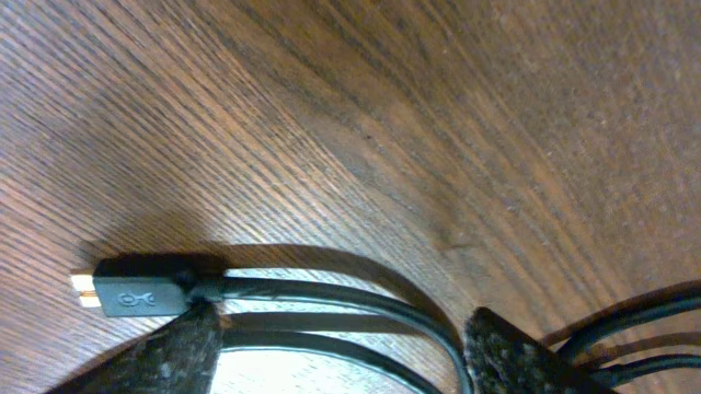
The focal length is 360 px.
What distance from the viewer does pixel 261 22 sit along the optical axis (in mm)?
73

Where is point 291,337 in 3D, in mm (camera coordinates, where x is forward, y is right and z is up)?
(109, -18, -43)

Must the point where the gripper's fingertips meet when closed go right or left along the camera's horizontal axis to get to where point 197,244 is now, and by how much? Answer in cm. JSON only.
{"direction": "left", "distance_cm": 3.9}

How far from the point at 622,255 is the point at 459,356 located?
0.220 ft

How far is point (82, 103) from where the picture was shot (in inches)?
2.87

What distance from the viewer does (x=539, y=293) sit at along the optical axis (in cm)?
12.4

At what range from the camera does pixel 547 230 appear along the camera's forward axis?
4.39 inches

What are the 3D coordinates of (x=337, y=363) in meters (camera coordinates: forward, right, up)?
(0.119, -0.005, -0.056)

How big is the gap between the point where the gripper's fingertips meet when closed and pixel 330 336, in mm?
22

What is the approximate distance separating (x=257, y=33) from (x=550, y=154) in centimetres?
8.3

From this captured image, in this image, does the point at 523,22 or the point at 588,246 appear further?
the point at 588,246

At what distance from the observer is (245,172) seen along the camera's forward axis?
0.086 metres

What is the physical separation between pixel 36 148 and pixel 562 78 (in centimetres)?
12.3

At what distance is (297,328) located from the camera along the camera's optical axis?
0.359ft

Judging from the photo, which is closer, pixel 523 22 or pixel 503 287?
pixel 523 22

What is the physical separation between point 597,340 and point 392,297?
0.088 meters

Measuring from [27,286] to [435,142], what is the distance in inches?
4.28

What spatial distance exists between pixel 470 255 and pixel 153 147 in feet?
0.300

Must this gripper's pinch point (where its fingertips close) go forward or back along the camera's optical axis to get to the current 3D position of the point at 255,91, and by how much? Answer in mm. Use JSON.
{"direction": "back", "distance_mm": 17}

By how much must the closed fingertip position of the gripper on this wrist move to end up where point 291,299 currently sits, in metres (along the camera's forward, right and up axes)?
(0.006, -0.016, 0.005)

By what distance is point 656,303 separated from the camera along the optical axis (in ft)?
0.450

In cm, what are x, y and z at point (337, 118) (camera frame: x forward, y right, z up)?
(8.4, -0.3, 1.9)

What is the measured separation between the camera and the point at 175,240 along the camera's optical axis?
0.295 ft

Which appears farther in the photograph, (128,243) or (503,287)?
(503,287)

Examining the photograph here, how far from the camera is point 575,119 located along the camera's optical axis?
96 mm
